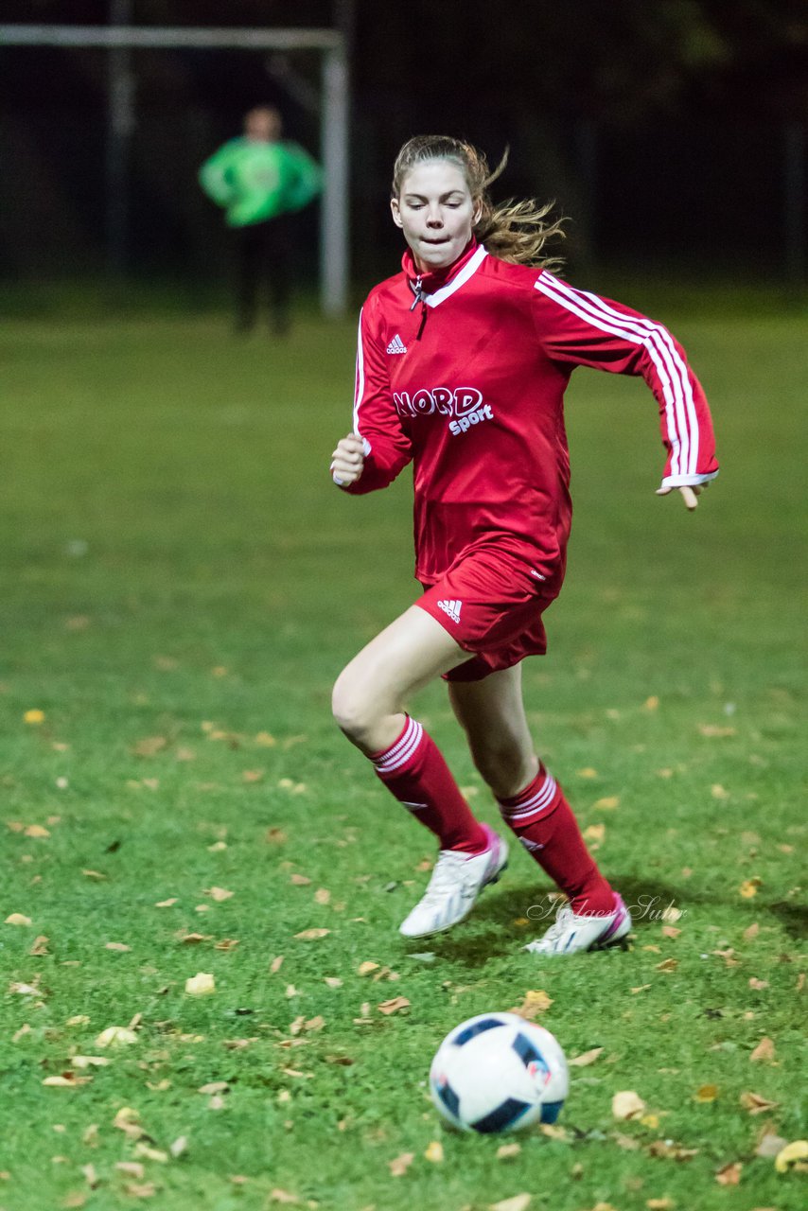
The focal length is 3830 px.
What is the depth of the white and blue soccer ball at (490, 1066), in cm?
732.8
